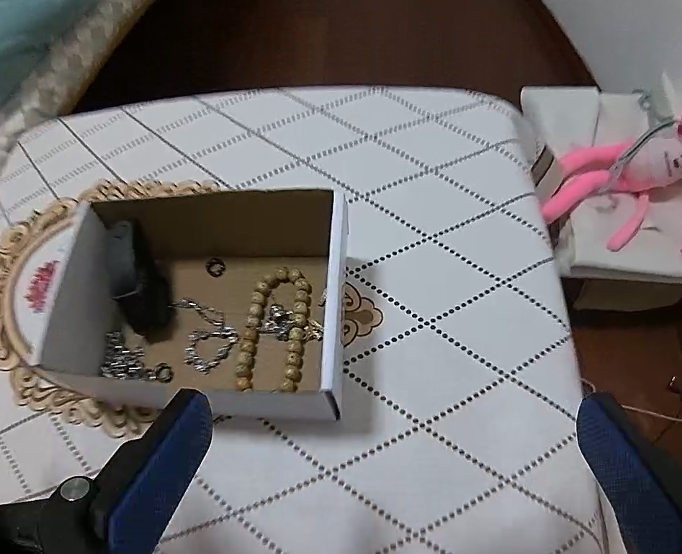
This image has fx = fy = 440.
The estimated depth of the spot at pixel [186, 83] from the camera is 1162 mm.
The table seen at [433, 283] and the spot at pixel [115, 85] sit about 1344 mm from each other.
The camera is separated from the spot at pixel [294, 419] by 261 mm.
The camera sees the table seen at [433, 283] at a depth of 300 mm.
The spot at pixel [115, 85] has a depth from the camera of 1195 mm.
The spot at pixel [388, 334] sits 285 mm from the camera.
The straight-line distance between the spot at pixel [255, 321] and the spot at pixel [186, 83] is 1133 mm.
